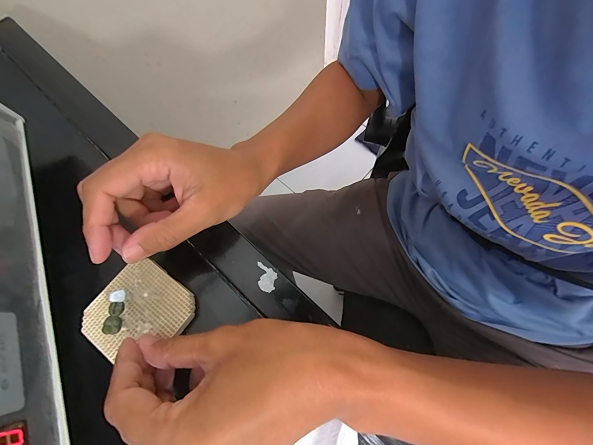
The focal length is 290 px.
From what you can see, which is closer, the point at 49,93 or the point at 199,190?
the point at 199,190

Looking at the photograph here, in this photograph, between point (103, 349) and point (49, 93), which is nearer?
point (103, 349)

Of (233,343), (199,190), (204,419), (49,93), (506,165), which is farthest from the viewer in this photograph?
(49,93)

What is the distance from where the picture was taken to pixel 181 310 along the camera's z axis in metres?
0.210

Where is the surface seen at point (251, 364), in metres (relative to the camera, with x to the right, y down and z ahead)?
(-0.022, 0.071, 0.144)

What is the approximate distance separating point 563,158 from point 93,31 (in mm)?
686

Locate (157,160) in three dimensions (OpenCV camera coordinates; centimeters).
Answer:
(-8.6, -3.8, 17.9)

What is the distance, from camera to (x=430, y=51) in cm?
23.1

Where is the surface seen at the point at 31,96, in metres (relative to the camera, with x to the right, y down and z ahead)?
(-0.355, -0.169, 0.387)

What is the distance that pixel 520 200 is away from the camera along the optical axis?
0.244 metres

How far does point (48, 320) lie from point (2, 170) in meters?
0.119

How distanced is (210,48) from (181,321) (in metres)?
0.713

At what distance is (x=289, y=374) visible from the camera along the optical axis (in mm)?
143

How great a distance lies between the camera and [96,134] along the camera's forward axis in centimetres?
49.2

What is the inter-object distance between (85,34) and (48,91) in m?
0.177

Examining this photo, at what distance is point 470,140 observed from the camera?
247 mm

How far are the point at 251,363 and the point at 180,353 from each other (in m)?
0.050

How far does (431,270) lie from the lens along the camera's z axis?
1.298ft

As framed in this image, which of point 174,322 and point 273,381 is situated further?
point 174,322

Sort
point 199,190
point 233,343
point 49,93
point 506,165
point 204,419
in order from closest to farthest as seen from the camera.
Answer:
point 204,419
point 233,343
point 199,190
point 506,165
point 49,93

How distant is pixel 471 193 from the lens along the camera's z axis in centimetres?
28.2

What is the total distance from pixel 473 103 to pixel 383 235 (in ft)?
0.876

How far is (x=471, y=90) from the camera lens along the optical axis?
0.221 meters
